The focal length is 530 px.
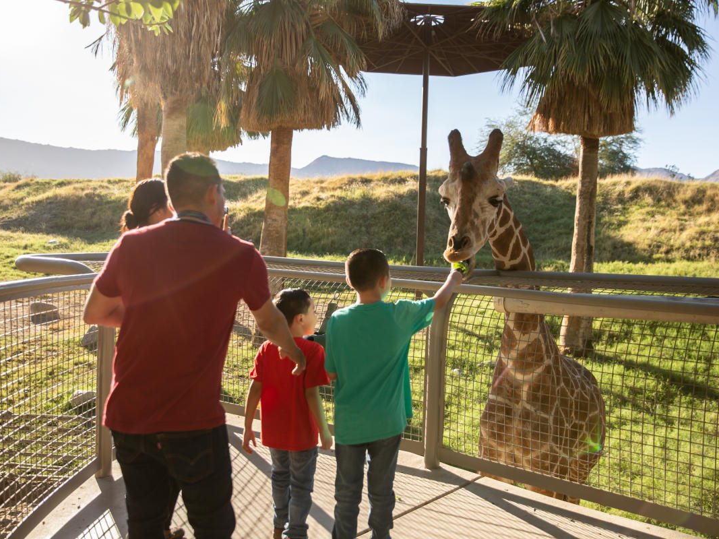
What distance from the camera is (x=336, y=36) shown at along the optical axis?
401 inches

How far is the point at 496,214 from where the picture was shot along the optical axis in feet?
12.8

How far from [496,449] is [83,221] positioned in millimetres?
31045

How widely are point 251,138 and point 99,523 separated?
1594 cm

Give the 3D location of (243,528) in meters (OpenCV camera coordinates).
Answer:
(-0.68, 1.51, 3.09)

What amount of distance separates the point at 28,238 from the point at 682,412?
27.0 m

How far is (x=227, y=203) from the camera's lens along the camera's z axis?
94.6 feet

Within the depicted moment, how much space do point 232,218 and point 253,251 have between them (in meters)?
25.0

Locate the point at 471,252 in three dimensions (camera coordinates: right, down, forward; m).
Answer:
(0.71, -0.11, 3.36)

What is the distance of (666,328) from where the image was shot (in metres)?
2.87

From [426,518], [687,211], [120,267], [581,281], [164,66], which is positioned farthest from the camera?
[687,211]

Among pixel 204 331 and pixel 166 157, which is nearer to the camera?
pixel 204 331

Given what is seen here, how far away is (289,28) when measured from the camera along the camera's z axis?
9639mm

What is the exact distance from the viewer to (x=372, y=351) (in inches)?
98.6

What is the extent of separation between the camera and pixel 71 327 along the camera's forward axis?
11.4 feet

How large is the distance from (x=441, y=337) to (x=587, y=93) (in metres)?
7.21

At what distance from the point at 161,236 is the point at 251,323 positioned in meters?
3.33

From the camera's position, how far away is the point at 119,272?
2.00 meters

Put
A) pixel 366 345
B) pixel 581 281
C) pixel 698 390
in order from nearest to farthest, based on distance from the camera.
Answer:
1. pixel 366 345
2. pixel 581 281
3. pixel 698 390

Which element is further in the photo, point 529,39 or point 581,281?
point 529,39

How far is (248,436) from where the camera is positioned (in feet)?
9.22

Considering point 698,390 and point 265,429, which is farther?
point 698,390

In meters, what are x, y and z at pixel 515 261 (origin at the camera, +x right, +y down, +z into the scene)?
(1.25, -0.07, 4.20)
